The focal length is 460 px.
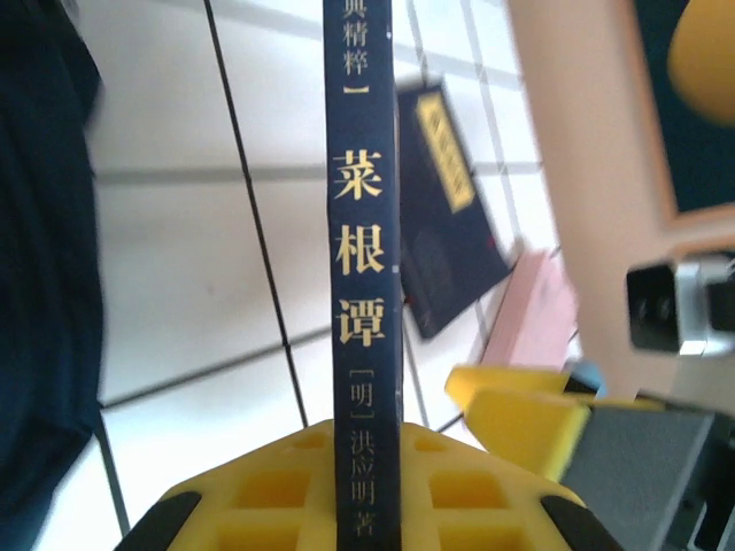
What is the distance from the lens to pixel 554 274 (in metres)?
0.445

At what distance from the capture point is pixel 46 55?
16.7cm

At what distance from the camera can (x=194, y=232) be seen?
0.765 feet

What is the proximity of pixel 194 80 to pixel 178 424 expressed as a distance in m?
0.179

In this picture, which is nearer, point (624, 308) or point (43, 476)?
point (43, 476)

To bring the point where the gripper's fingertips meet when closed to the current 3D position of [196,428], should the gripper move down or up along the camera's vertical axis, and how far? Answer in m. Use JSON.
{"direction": "down", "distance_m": 0.039}

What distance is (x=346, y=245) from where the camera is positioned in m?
0.058

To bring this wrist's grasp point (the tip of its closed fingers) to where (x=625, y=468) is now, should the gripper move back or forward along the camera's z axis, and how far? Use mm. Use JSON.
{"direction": "forward", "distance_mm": 40}

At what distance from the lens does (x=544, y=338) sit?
425 mm

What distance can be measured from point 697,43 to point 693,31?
0.042 feet

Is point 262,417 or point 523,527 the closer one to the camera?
point 523,527

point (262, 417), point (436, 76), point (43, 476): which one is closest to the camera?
point (43, 476)

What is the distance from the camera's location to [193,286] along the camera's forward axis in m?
0.229

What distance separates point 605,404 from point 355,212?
0.125 meters

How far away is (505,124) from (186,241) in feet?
1.241

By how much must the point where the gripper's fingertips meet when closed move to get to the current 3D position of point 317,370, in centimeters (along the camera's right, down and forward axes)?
(-3.0, 2.1, 18.0)

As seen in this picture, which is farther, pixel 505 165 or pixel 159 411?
pixel 505 165

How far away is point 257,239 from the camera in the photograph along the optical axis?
0.258 metres

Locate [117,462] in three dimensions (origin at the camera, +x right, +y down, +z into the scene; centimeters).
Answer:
(-10.7, 8.0, 19.5)

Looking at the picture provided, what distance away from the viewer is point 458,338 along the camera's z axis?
1.229 ft

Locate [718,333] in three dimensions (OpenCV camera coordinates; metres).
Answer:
(0.139, 0.022, 0.177)

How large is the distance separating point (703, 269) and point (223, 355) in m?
0.221

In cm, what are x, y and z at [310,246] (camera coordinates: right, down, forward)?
(-3.4, -2.0, 28.3)

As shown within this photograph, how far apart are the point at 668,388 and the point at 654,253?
0.159 meters

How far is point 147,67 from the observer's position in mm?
227

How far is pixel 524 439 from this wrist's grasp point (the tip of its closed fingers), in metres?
0.074

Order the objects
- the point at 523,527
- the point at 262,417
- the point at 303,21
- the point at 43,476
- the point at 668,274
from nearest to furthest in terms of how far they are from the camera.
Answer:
the point at 523,527
the point at 43,476
the point at 668,274
the point at 262,417
the point at 303,21
